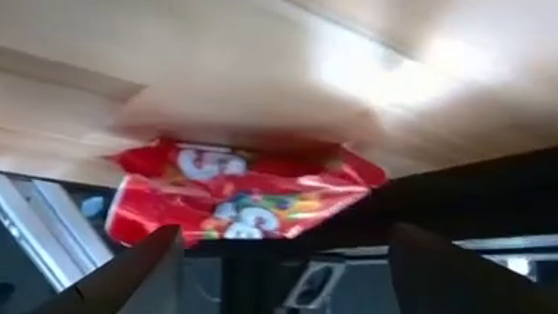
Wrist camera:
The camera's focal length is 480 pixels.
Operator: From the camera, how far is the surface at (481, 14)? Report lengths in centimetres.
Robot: 8.1 centimetres
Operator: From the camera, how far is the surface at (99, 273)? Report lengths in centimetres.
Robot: 7.6 centimetres
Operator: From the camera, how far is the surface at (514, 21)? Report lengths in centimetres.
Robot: 8.1 centimetres
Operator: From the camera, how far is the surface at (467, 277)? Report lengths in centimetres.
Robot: 7.9 centimetres
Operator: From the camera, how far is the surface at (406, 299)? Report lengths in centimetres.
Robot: 9.8 centimetres
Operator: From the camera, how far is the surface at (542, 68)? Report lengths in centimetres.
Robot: 9.9 centimetres
